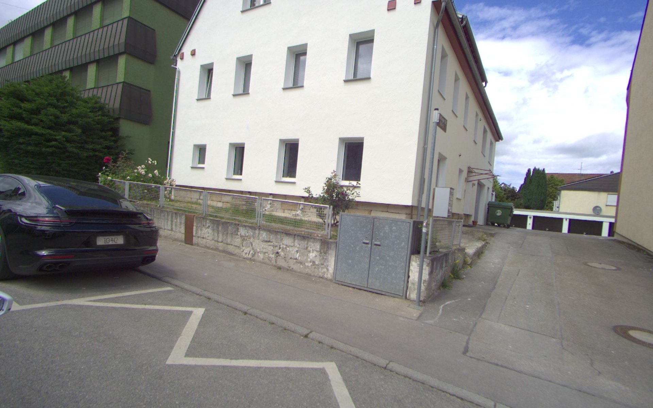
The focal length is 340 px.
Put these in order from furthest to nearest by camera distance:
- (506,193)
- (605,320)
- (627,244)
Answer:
(506,193) > (627,244) > (605,320)

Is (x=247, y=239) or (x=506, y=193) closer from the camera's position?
(x=247, y=239)

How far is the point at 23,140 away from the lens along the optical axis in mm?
12491

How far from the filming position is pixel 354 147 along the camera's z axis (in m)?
11.5

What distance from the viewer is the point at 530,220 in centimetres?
3288

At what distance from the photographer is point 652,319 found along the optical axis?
533cm

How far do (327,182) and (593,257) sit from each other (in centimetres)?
775

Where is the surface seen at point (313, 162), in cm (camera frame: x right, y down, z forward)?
(-43, -139, 964)

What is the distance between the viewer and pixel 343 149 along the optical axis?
9355mm

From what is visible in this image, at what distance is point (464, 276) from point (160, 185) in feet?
31.4

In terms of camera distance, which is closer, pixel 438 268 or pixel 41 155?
pixel 438 268

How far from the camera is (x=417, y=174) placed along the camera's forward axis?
8.14m

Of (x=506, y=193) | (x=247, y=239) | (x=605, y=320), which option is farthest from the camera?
(x=506, y=193)

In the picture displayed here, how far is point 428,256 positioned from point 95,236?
470 cm

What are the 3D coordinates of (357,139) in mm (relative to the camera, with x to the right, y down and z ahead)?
(808, -1913, 9105)

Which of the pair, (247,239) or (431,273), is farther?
(247,239)

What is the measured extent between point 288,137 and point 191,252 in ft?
14.6

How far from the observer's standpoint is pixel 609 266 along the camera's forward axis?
845 centimetres

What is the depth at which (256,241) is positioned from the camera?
23.6 ft

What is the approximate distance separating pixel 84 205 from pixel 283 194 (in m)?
6.05

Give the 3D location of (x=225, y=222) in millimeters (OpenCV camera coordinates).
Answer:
(-2349, 200, 7684)

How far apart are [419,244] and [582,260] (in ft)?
20.3

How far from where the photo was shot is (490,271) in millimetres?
7446
